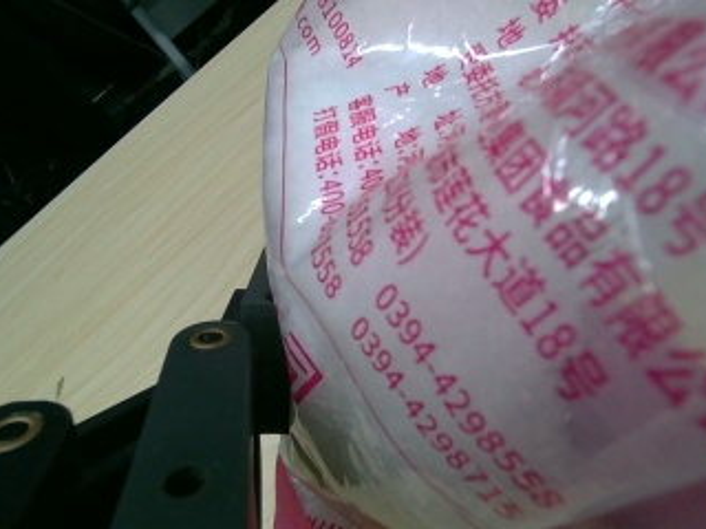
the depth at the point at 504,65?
Approximately 75 millimeters.

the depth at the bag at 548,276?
Approximately 51 millimeters.

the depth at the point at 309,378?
Approximately 75 millimeters.

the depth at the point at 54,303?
Approximately 358 millimeters.

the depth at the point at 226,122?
Approximately 384 millimeters.

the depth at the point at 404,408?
Approximately 63 millimeters.

